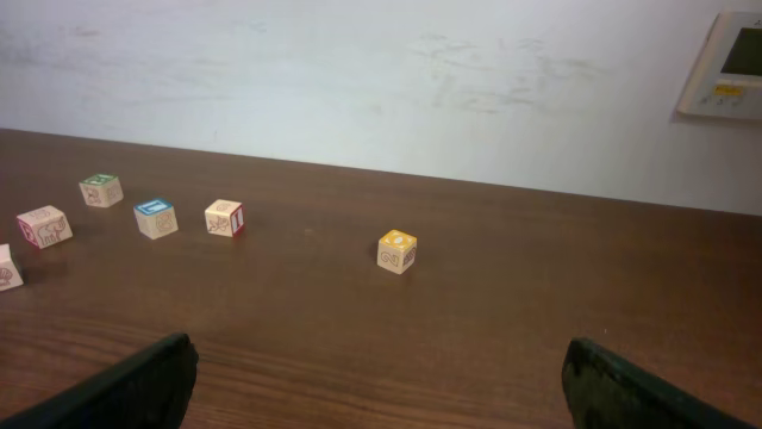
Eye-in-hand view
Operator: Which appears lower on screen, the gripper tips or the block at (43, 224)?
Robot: the gripper tips
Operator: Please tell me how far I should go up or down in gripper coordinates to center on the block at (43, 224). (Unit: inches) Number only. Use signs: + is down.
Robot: 4.0
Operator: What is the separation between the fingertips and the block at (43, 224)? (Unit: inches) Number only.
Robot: 17.7
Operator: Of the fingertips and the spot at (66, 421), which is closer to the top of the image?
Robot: the fingertips
